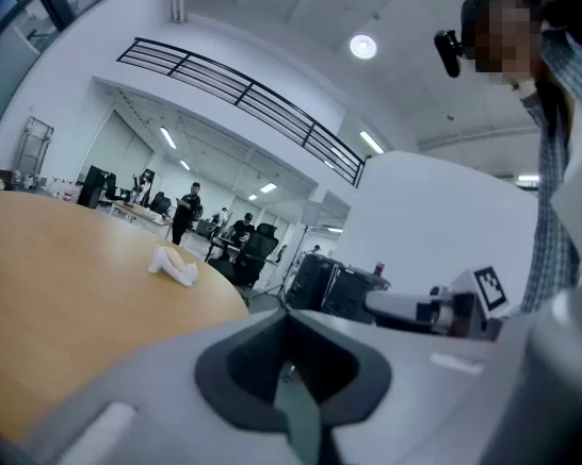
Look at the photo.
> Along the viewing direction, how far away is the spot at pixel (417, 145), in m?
approximately 3.09 m
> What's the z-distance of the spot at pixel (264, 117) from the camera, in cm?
approximately 247 cm
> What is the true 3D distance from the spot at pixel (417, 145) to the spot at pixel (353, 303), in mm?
approximately 4077 mm
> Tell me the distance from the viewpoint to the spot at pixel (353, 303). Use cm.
approximately 148 cm
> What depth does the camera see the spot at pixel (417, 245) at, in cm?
approximately 182 cm
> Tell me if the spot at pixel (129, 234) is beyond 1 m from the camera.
no
